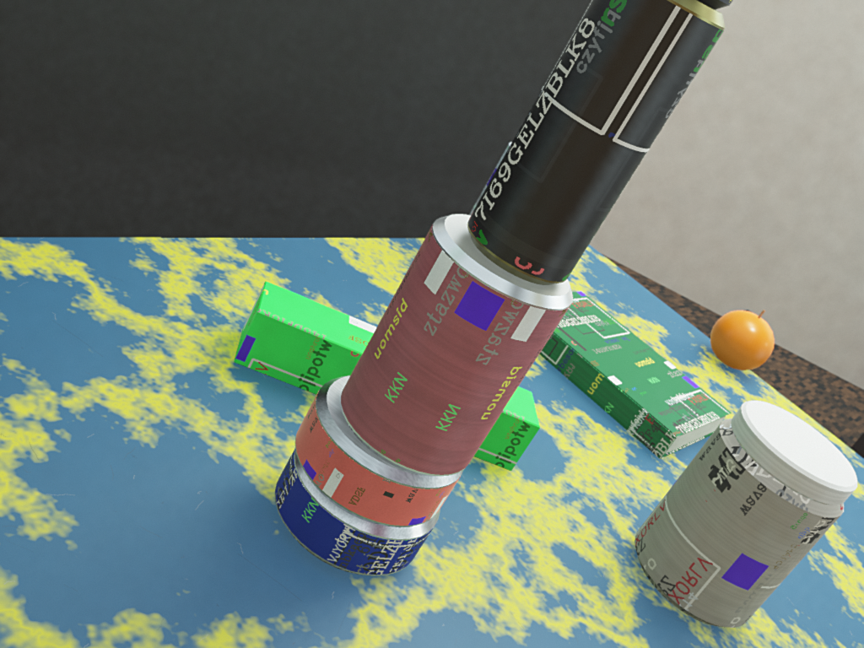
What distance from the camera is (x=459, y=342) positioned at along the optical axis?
1.400ft

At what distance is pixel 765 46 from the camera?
12.496 ft

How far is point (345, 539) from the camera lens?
1.566 feet

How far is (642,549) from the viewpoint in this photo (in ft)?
2.05

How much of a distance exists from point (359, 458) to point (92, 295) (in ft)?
0.76

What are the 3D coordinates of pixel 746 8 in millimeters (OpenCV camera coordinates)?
(1225, -1231, 3752)

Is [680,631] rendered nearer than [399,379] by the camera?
No

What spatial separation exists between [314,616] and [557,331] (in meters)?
0.43

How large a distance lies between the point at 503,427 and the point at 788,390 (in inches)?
139.53

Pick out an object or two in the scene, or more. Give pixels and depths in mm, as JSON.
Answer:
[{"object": "book", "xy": [630, 380], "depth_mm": 818}]

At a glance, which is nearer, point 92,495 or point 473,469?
point 92,495

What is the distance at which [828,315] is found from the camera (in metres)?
4.28

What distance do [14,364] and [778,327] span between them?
4.21m

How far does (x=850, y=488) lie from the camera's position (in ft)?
1.86

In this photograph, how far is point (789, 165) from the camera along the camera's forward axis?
157.63 inches

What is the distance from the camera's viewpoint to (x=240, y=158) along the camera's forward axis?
0.91 meters

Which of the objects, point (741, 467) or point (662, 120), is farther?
point (741, 467)

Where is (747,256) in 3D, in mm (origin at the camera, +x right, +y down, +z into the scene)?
(1370, -292, 4187)
